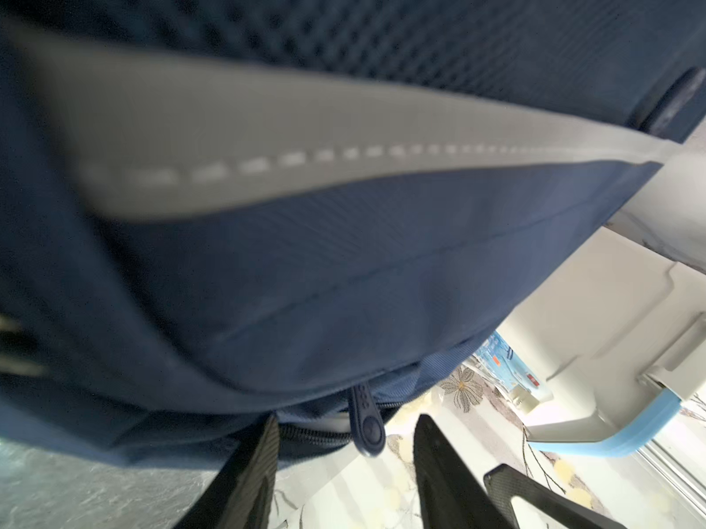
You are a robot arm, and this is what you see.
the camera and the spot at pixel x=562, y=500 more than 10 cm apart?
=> yes
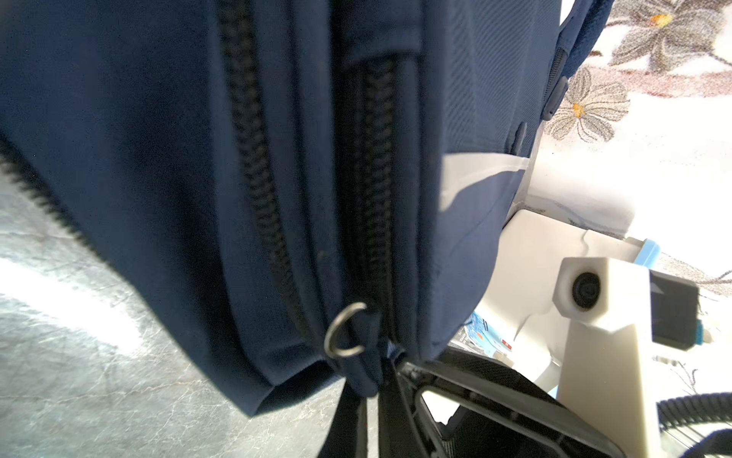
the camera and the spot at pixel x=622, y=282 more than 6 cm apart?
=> yes
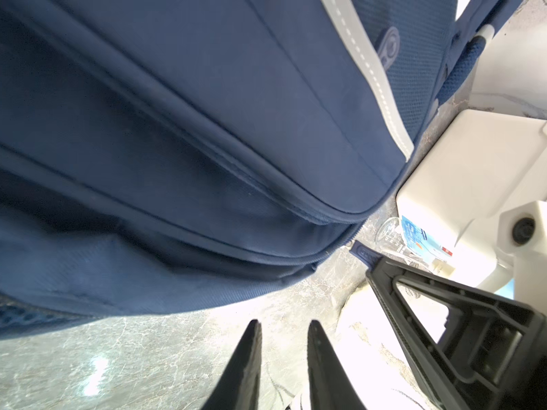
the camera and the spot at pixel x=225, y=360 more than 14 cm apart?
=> yes
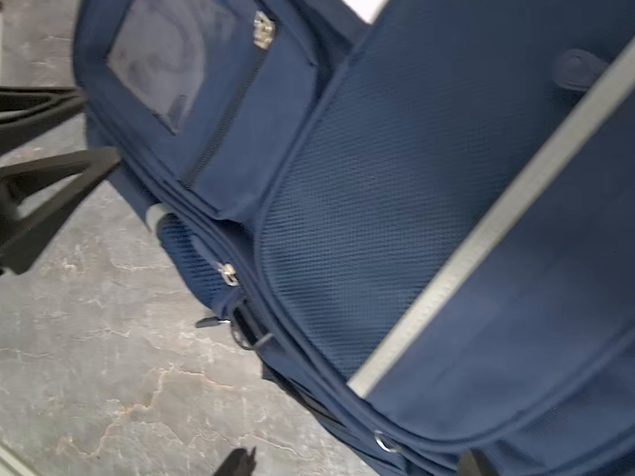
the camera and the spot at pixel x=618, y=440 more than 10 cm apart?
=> yes
